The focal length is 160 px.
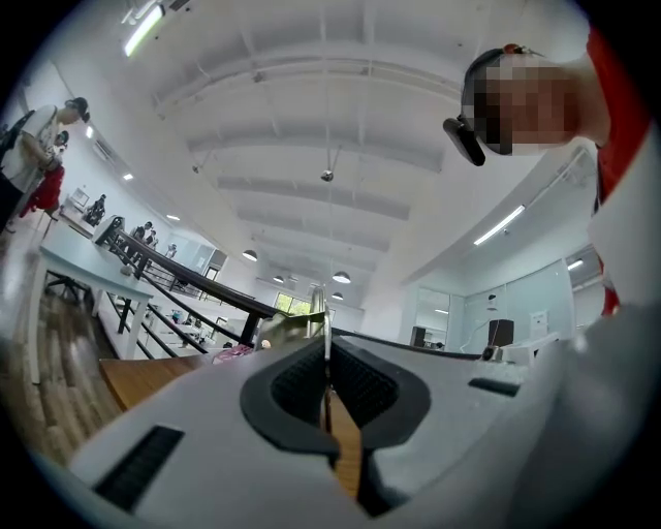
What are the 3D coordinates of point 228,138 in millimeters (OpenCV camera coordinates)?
(-2085, -2559, 2362)

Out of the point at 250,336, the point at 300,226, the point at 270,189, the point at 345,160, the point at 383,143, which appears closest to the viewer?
the point at 250,336

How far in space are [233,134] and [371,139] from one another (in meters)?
2.625

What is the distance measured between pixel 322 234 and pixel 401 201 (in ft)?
8.378

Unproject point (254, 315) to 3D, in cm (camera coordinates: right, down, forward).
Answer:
(-40.7, 28.4, 77.0)

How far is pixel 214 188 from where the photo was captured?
3729mm

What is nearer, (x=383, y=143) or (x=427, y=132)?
(x=427, y=132)

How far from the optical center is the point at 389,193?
9.763 feet

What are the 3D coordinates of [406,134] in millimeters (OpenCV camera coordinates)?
(1135, -1915, 1799)

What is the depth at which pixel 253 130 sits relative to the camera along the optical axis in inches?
86.16

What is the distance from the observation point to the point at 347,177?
2.918 metres

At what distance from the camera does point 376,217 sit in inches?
144.69

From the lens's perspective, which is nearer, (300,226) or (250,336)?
(250,336)

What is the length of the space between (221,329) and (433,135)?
127.11 inches

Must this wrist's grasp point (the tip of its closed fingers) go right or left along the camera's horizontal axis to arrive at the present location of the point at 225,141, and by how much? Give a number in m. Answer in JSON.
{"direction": "left", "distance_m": 2.204}

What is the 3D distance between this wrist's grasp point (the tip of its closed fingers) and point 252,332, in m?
0.821

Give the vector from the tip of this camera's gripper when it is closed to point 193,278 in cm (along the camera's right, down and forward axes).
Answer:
(-92.2, 5.0, 73.7)

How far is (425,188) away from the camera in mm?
2523

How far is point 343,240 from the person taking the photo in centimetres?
483.6

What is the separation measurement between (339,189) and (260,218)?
3.072m

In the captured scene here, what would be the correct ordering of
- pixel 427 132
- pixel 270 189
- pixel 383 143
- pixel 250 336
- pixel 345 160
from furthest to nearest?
pixel 270 189 → pixel 345 160 → pixel 383 143 → pixel 427 132 → pixel 250 336

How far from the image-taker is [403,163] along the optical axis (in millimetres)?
2194

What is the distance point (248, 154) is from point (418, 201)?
3.784 m

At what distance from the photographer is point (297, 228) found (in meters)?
4.874

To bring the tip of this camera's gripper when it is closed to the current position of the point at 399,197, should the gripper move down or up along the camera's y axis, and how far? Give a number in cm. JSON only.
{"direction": "up", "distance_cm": 142.8}

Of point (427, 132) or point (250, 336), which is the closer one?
point (250, 336)

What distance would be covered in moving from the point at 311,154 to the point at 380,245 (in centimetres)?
312.5
